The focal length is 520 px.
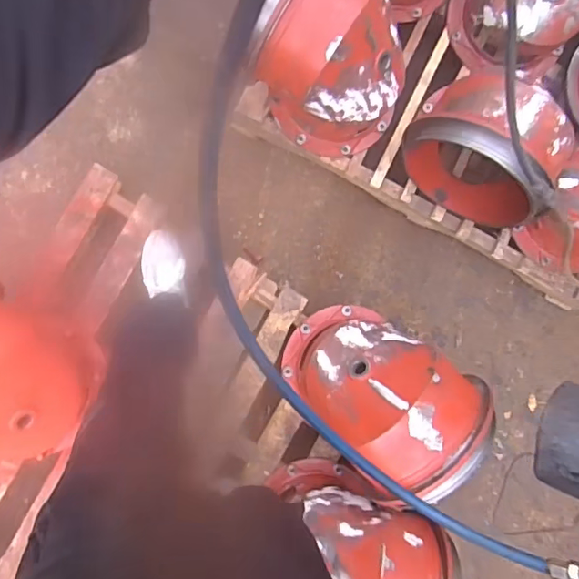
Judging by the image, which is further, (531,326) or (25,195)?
(531,326)

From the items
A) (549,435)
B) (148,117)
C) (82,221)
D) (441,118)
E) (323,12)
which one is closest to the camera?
(549,435)

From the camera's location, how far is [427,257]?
4.834 ft

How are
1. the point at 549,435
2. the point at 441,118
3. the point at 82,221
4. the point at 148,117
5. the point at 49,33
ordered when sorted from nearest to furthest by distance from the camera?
the point at 49,33, the point at 549,435, the point at 441,118, the point at 82,221, the point at 148,117

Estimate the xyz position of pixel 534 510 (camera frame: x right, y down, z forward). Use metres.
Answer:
(0.699, 0.632, 1.559)

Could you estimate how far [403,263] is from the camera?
4.884 ft

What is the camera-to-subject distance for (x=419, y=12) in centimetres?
138.6

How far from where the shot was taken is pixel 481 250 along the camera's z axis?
56.56 inches

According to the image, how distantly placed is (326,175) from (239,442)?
2.442 ft

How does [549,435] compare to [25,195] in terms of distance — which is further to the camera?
[25,195]

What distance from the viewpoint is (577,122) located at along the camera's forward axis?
4.751ft

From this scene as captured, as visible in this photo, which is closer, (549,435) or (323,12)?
(549,435)

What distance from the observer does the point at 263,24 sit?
3.339 ft

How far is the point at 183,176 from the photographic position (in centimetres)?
151.7

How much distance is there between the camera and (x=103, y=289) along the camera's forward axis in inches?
49.92

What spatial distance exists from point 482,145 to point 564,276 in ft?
1.794

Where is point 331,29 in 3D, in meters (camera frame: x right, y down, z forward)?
(0.080, -0.505, 1.015)

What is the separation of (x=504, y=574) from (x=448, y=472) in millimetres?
847

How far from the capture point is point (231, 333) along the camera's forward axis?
4.604 ft

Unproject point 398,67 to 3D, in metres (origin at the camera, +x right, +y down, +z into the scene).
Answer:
(0.241, -0.496, 1.179)

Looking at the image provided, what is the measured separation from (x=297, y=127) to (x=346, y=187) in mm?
219

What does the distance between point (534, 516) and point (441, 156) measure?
105.9 cm

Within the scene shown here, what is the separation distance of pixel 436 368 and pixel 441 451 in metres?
0.161
